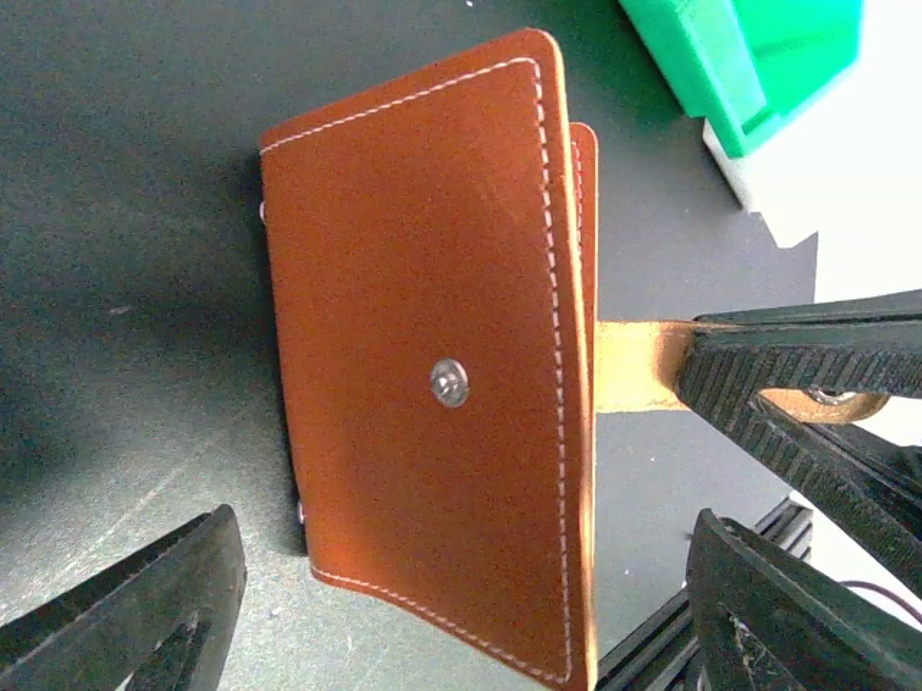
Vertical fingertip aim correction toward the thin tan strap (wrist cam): up
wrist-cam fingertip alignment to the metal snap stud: 0.1 inches to the left, then 1.0 inches up
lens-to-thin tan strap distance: 4.7 inches
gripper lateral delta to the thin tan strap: 1.4 inches to the right
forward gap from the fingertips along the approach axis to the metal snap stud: 0.5 inches
